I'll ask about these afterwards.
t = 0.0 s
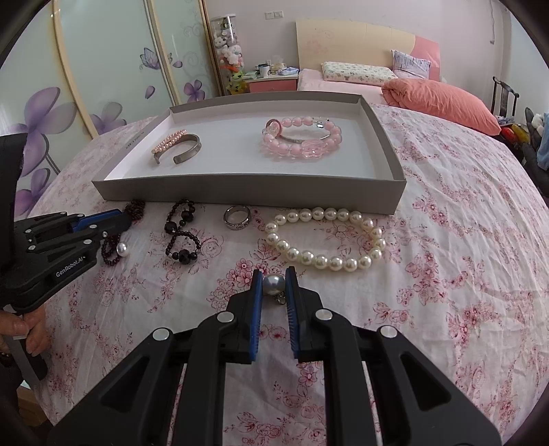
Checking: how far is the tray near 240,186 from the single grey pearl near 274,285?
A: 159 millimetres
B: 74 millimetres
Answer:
B
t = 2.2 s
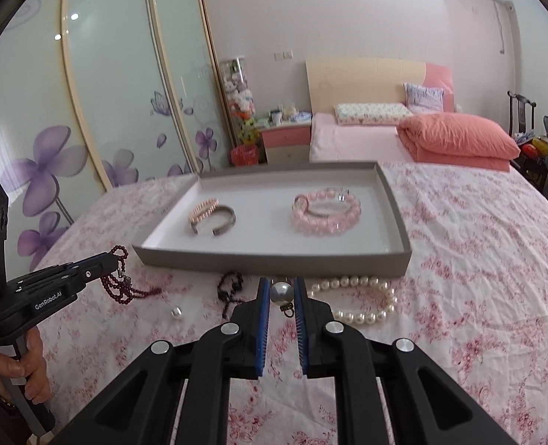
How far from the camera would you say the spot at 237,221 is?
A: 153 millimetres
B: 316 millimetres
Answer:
B
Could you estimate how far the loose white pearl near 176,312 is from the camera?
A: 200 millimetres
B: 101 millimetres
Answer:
A
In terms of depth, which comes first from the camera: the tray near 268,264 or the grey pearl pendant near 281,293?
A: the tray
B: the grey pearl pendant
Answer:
B
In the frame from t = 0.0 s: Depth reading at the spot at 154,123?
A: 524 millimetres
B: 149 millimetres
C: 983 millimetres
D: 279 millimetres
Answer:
D
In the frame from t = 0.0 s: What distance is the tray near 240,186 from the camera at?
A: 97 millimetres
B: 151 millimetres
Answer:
B
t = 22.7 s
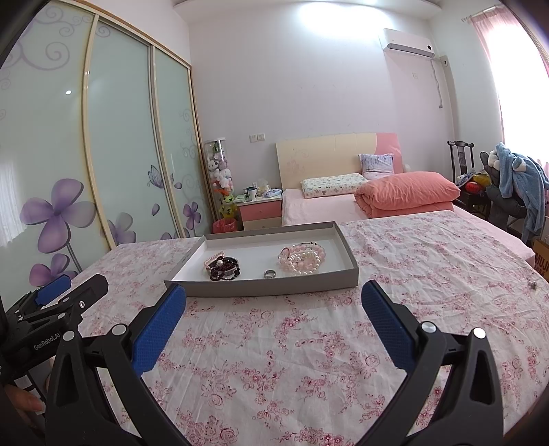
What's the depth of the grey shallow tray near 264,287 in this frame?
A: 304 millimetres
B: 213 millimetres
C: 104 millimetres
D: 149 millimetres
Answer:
A
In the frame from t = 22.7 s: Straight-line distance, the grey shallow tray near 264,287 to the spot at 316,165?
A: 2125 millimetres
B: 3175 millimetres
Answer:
A
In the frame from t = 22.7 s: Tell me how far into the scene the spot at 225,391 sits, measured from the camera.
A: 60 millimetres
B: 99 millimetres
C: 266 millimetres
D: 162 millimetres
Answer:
D
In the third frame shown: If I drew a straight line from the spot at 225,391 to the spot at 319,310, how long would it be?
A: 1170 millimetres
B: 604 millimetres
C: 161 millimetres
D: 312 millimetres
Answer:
C
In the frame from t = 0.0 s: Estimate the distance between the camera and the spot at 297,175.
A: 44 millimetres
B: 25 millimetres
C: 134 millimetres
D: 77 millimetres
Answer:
C
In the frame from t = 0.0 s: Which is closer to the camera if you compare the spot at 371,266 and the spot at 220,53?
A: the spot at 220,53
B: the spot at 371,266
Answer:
B
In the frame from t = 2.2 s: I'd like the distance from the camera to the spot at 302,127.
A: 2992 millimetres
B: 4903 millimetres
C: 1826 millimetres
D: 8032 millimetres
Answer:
C
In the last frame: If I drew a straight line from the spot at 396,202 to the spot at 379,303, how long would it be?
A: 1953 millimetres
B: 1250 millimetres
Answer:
B
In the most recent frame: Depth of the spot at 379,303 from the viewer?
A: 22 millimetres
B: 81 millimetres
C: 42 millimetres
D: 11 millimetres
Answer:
B
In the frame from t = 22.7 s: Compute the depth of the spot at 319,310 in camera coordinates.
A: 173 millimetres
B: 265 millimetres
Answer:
B
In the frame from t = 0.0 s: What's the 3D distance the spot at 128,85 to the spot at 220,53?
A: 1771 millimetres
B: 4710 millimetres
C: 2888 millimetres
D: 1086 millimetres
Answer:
D
